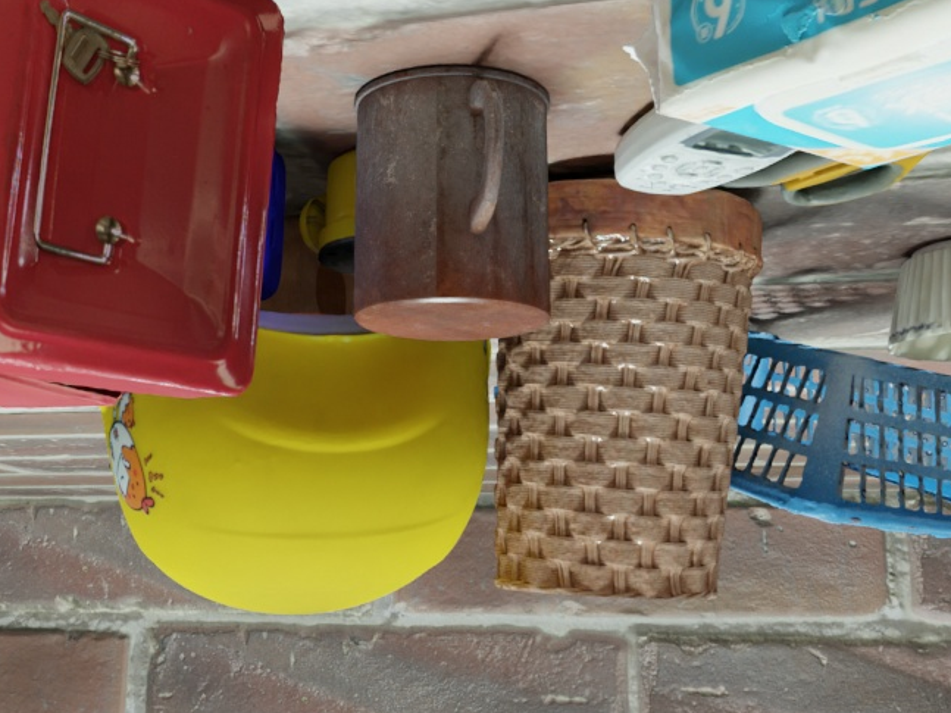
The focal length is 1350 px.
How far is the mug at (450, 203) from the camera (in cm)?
59.1
